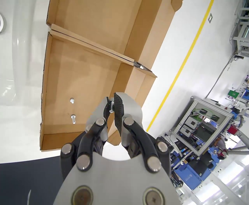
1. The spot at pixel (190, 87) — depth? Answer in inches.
86.8
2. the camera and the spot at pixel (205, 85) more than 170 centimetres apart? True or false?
True
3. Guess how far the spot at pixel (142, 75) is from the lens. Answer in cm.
41.5
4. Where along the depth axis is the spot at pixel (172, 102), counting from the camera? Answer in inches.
83.7
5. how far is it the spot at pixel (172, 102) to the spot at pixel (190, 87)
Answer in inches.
25.1
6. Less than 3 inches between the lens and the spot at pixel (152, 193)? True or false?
True
